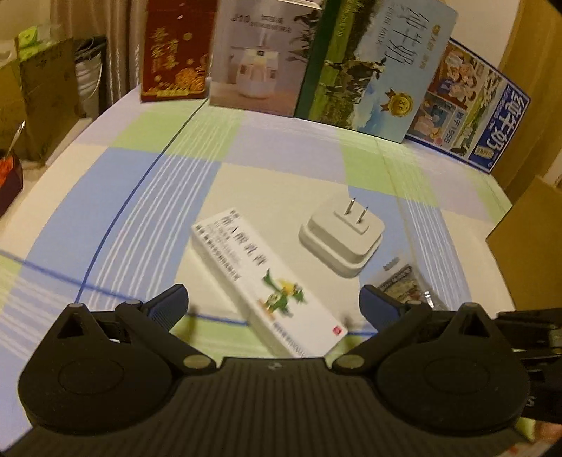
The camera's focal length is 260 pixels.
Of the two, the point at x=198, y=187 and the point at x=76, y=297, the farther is the point at x=198, y=187.
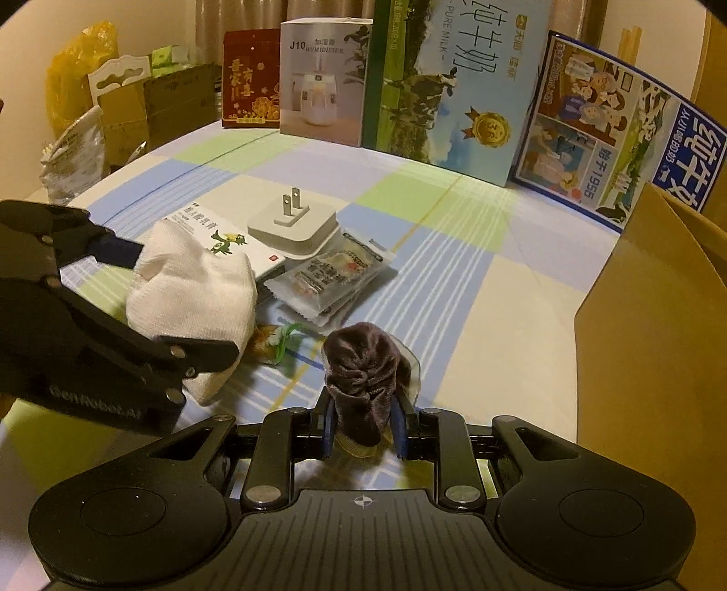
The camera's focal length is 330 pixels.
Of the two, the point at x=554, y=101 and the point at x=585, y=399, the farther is the point at x=554, y=101.
